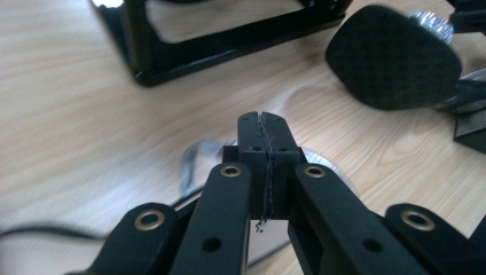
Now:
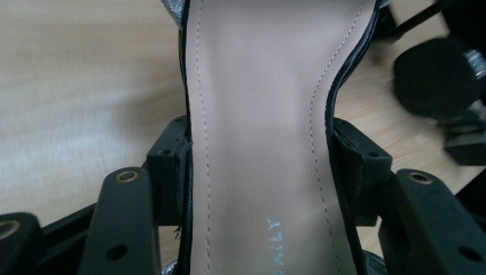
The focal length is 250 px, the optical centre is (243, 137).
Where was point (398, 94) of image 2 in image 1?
[355, 93]
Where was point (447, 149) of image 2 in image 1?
[459, 139]
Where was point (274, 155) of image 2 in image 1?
out of view
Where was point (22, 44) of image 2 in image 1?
out of view
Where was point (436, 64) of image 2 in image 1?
[376, 45]
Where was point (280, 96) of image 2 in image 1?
out of view
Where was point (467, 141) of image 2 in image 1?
[483, 121]
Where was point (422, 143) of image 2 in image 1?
[415, 145]
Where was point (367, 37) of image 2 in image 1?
moved
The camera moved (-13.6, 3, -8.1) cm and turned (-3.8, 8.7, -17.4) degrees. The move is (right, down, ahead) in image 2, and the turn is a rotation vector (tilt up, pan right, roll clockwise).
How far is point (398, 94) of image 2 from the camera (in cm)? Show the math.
In image 1: (355, 93)
Lens distortion: small
Corrected for the turn = (355, 93) rotated by (3.8, -8.7, 17.4) degrees = (323, 107)
Parallax in x = 323 - 398 = -75 px
Pixels from centre = 323 - 243 = 80 px
Depth = (focal length * move right - pixels from centre * move ahead) / parallax = (250 * (-13.6) - 80 * (-8.1)) / (-75) = (-3400 - (-648)) / (-75) = -2752 / (-75) = 36.7 cm
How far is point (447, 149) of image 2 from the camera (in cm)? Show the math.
In image 1: (459, 139)
Lens distortion: small
Corrected for the turn = (459, 139) rotated by (3.8, -8.7, 17.4) degrees = (393, 175)
Parallax in x = 393 - 447 = -54 px
Pixels from centre = 393 - 243 = 150 px
Depth = (focal length * move right - pixels from centre * move ahead) / parallax = (250 * (-13.6) - 150 * (-8.1)) / (-54) = (-3400 - (-1215)) / (-54) = -2185 / (-54) = 40.5 cm
